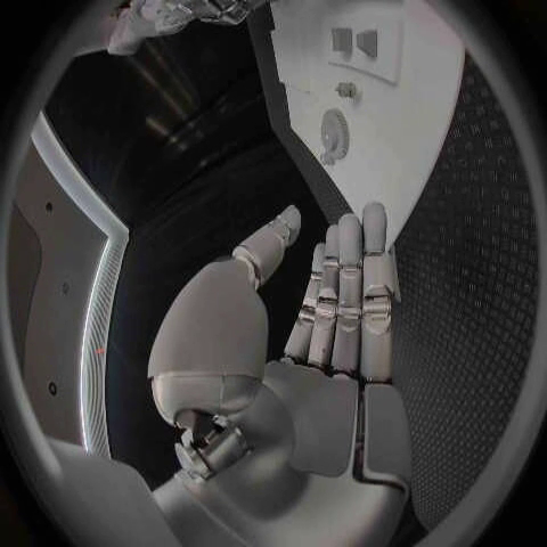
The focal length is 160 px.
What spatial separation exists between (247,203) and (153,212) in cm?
106.2

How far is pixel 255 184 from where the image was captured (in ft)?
3.728

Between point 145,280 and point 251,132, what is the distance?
134.1 cm

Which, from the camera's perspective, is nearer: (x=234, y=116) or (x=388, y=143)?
(x=388, y=143)

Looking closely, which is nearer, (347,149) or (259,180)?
(347,149)

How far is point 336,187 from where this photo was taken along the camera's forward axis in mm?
266

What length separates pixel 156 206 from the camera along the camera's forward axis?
1.272 meters

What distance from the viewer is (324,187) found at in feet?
1.096

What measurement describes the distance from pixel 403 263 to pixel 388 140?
0.373ft

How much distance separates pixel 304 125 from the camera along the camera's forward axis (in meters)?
0.295

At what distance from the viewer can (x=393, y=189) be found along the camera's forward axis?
0.128m

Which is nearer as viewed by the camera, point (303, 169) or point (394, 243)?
point (394, 243)

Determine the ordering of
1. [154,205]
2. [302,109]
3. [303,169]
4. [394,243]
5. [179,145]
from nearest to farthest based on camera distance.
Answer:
[394,243], [302,109], [303,169], [179,145], [154,205]

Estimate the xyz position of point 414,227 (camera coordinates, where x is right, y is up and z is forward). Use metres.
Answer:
(0.140, 0.038, 0.119)

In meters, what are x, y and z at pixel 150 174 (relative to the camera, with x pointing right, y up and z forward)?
(-1.109, 0.713, 1.033)

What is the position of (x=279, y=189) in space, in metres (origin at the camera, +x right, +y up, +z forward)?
(0.032, 0.491, 1.075)

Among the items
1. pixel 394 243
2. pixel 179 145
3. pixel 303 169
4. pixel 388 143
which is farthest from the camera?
pixel 179 145

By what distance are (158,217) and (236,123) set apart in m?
0.988

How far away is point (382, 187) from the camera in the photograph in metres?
0.145

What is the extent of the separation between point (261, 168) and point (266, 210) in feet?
1.231

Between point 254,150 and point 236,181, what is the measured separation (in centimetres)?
33.8

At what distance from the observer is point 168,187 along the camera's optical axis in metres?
1.194

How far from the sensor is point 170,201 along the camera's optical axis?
1.263 metres
